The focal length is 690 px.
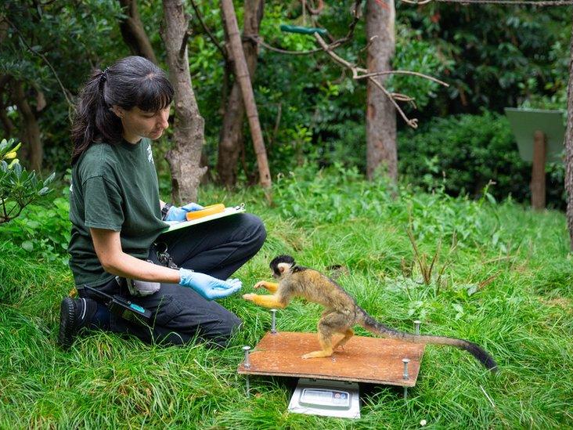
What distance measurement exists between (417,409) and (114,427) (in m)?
1.42

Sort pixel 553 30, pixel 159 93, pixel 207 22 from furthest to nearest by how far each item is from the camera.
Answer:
pixel 553 30 → pixel 207 22 → pixel 159 93

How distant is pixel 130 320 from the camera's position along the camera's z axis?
12.0 feet

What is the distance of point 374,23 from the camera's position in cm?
821

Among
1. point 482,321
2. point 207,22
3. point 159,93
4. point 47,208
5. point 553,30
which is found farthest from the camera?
point 553,30

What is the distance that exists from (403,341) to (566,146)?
2957 millimetres

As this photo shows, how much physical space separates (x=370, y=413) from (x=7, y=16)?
409 cm

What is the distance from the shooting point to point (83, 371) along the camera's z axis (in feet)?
11.3

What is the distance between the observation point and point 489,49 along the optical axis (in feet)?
39.3

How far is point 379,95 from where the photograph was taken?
8.51m

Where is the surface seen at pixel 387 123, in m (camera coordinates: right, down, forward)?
(1.26, -1.14, 8.62)

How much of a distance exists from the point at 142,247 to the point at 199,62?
4494 mm

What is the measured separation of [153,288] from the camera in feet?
11.6

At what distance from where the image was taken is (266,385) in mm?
3413

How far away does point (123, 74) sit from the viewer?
3.22m

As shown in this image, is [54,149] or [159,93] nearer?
[159,93]

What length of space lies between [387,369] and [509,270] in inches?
87.8

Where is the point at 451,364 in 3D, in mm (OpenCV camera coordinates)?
(866, 786, 3651)

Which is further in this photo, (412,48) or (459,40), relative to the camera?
(459,40)

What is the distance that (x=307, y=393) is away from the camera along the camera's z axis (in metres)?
3.29

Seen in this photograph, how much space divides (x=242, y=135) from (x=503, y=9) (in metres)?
6.35

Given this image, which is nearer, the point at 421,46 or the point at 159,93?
the point at 159,93

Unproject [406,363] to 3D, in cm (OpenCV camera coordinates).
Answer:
(54, 67, 314)
